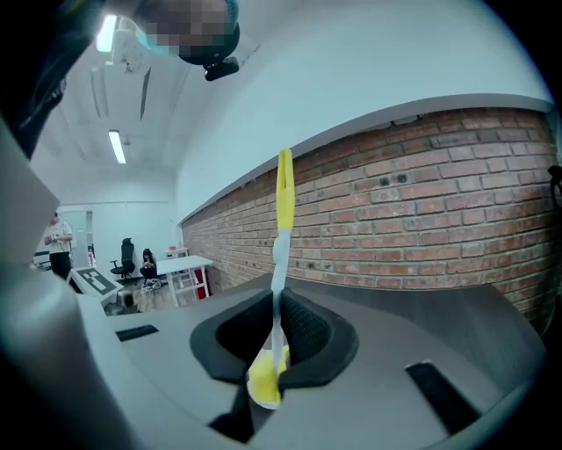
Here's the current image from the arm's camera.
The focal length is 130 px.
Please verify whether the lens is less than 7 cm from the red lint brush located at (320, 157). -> The camera can't see the red lint brush from here.
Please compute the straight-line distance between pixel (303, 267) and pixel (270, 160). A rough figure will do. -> 59 cm.
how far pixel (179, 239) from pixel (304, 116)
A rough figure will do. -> 393 cm.
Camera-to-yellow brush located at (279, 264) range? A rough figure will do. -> 11 cm.
